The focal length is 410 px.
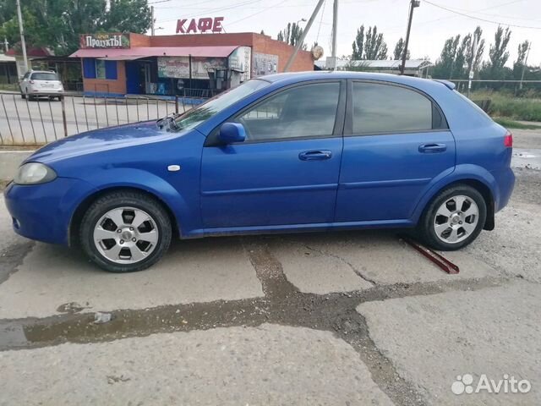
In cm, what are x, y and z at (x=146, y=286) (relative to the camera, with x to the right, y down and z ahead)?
(-97, 65, 323)

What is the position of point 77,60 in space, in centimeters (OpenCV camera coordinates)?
(-1667, -1229, 3544)

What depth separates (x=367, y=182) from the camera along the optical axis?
361cm

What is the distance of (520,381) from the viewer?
2350 mm

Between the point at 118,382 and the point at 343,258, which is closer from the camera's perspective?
the point at 118,382

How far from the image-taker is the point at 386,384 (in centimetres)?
229

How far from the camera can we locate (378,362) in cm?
247

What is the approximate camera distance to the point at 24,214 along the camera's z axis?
10.6 feet

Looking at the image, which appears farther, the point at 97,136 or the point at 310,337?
the point at 97,136

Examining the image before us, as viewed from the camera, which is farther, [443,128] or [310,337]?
[443,128]

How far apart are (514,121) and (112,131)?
21032 mm

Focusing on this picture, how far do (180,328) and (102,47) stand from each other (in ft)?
111

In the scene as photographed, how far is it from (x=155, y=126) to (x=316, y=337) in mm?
2533

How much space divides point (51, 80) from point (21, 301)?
23.4m

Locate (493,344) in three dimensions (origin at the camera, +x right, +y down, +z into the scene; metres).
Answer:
(1.44, 0.92, 2.66)

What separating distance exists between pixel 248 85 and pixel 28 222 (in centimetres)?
228

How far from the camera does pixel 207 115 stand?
3652mm

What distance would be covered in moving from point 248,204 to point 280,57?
99.2ft

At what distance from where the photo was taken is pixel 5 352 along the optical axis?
244 centimetres

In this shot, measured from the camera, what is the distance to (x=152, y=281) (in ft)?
10.8

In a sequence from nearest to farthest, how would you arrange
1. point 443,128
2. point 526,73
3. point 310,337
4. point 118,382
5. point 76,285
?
point 118,382
point 310,337
point 76,285
point 443,128
point 526,73

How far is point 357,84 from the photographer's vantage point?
3715mm

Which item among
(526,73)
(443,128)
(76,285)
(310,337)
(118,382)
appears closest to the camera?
(118,382)
